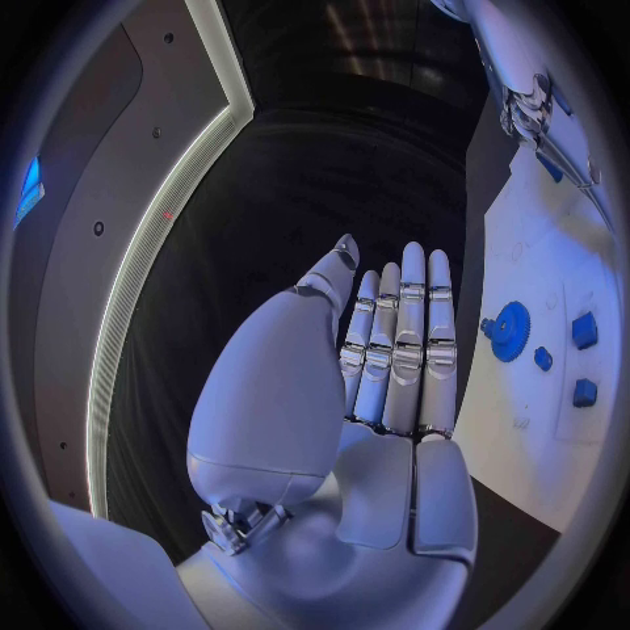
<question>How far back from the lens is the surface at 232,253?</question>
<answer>about 76.9 centimetres</answer>
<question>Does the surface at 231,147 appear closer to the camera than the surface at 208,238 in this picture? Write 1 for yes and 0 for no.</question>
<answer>0</answer>
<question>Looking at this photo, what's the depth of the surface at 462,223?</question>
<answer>about 58.7 centimetres</answer>
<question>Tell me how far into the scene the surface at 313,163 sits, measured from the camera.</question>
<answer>about 82.8 centimetres</answer>
